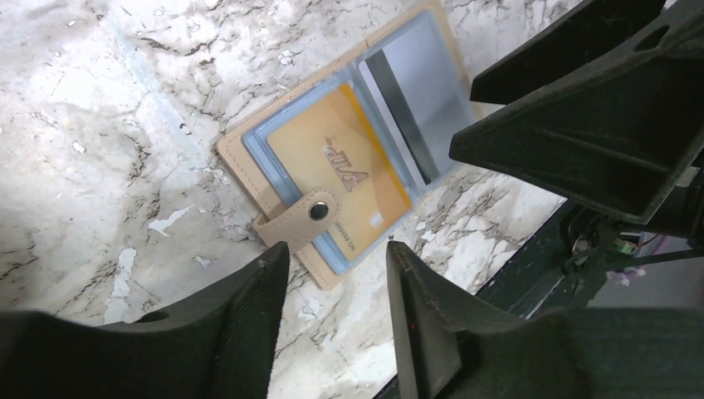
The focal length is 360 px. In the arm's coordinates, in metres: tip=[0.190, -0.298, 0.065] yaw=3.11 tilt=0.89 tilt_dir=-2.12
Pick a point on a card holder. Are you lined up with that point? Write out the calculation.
Card holder: pixel (335, 154)
Going straight down, the gripper lands at: (308, 235)
Error right in the image ~ 0.024 m
Error up in the image ~ 0.039 m
Image right, in the arm's axes = (cos(yaw), sin(yaw)) = (cos(3.11), sin(3.11)) = (-1.000, 0.032)
Image up, in the arm's axes = (-sin(yaw), cos(yaw)) = (-0.032, -1.000)
Move = error right * image right + error up * image up = 0.024 * (-1.000, 0.032) + 0.039 * (-0.032, -1.000) = (-0.025, -0.038) m
Goal = tip + move = (0.190, -0.298) + (-0.025, -0.038) = (0.165, -0.336) m
Length of the move = sqrt((-0.025)**2 + (-0.038)**2) = 0.045 m
Lined up (within 0.02 m)? 0.045 >= 0.02, so no
